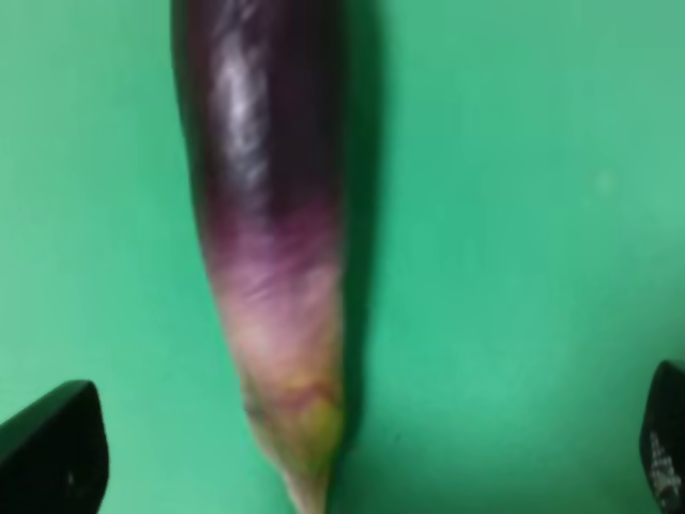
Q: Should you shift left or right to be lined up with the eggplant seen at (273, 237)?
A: left
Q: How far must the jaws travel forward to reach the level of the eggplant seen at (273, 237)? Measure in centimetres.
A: 4.2
